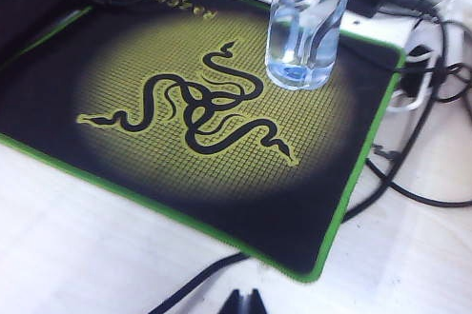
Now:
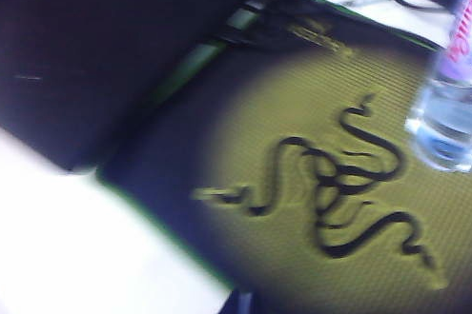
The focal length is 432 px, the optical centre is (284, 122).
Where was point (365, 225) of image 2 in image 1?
[231, 129]
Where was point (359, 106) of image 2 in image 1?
[220, 50]
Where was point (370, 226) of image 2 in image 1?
[235, 130]
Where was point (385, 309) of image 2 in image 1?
[251, 183]
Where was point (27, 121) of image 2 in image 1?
out of view
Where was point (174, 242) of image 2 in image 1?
[48, 160]
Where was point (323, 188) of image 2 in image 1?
[193, 108]
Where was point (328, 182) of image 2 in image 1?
[197, 103]
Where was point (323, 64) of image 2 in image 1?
[188, 22]
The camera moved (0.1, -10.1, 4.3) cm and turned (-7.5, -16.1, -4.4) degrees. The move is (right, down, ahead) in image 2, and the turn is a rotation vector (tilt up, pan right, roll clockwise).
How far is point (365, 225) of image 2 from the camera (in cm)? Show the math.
In image 1: (231, 129)
Lens distortion: small
With the camera's turn undone = (231, 129) rotated by (7.5, 16.1, 4.4) degrees = (355, 72)
Parallax in y = 72 - 225 = -153 px
Pixels from centre = 72 - 122 = -50 px
Depth = (focal length * move down - pixels from centre * move ahead) / parallax = (432 * (-10.1) - (-50) * 4.3) / (-153) = (-4363.2 - (-215)) / (-153) = -4148.2 / (-153) = 27.1 cm
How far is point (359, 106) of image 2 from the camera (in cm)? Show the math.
In image 1: (220, 50)
Lens distortion: small
With the camera's turn undone = (220, 50) rotated by (7.5, 16.1, 4.4) degrees = (350, -10)
Parallax in y = -10 - 106 = -116 px
Pixels from centre = -10 - 122 = -132 px
Depth = (focal length * move down - pixels from centre * move ahead) / parallax = (432 * (-10.1) - (-132) * 4.3) / (-116) = (-4363.2 - (-567.6)) / (-116) = -3795.6 / (-116) = 32.7 cm
